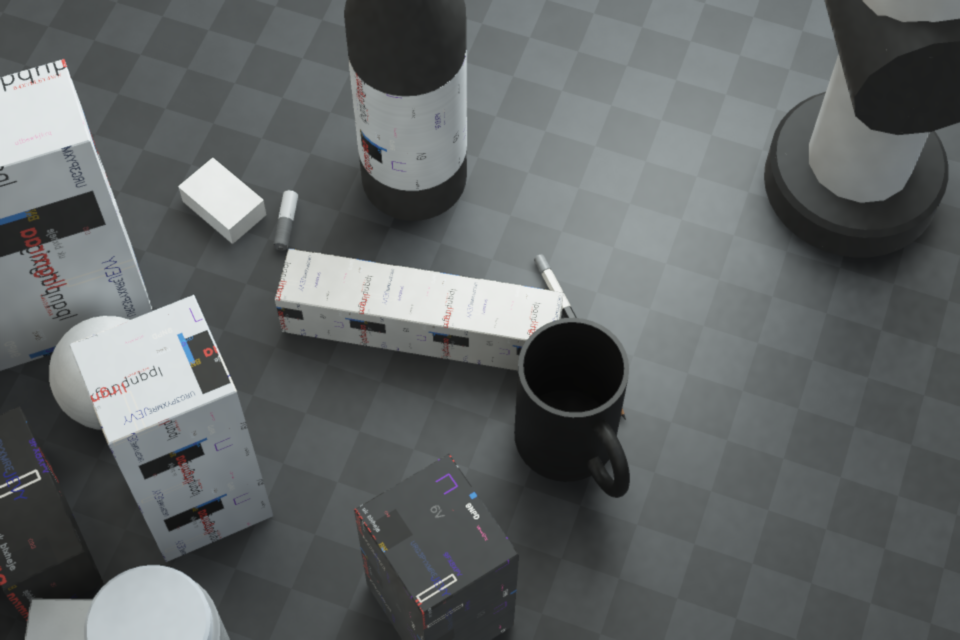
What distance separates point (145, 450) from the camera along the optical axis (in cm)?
89.6

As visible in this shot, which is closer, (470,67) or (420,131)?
(420,131)

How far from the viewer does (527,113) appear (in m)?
1.201

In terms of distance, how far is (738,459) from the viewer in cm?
107.2

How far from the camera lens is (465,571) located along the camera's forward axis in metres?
0.898

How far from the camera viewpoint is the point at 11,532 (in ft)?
3.220

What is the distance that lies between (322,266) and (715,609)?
34.0cm

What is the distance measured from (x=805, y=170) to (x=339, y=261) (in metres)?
0.332

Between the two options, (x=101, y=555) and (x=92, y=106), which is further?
(x=92, y=106)

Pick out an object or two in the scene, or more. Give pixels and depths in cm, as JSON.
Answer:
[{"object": "mug", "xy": [572, 383], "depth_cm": 108.1}]

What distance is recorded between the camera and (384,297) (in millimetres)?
1074

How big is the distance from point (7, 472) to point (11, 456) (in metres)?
0.011

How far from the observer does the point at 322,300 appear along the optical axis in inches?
42.23

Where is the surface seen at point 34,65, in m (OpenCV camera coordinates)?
(-0.334, -0.191, 1.219)

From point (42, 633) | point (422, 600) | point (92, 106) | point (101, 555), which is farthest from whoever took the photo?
point (92, 106)

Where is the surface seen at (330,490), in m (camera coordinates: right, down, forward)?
(-0.097, 0.111, 1.061)

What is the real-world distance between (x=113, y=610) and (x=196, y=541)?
0.429ft

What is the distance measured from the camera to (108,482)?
1.062 m
